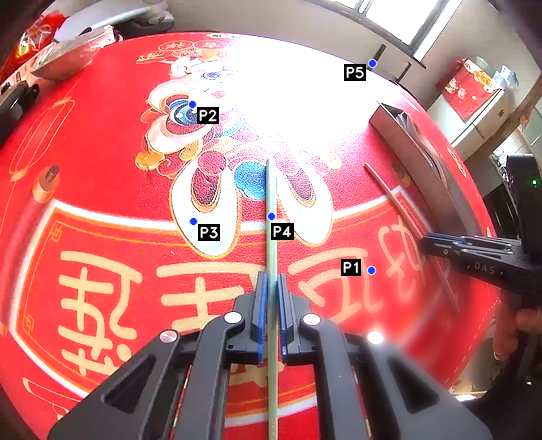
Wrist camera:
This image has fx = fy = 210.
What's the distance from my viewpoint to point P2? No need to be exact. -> 19 centimetres
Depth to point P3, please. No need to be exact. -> 13 centimetres
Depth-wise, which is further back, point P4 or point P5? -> point P5
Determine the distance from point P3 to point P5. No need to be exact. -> 171 centimetres
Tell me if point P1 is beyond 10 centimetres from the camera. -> yes
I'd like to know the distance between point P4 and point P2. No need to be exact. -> 16 centimetres
